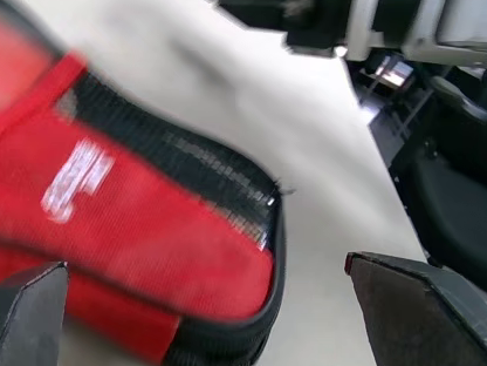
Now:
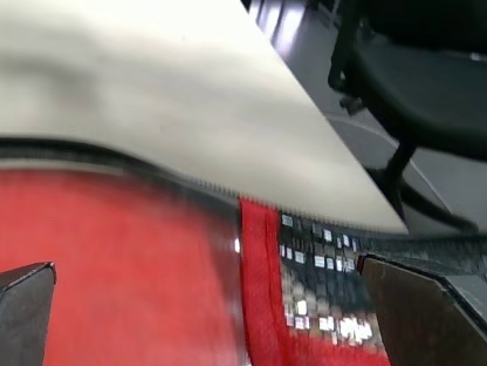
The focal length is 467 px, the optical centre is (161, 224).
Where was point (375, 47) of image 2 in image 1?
[434, 165]
